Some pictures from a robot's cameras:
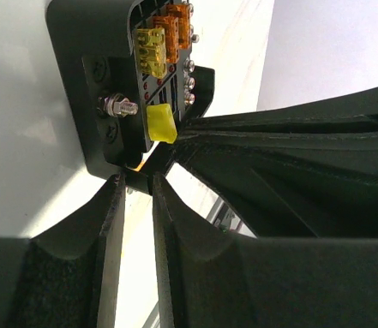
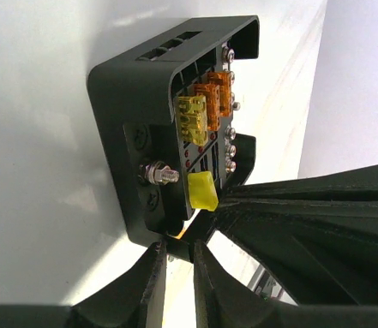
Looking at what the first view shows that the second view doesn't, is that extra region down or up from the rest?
down
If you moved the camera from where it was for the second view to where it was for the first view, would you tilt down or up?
down
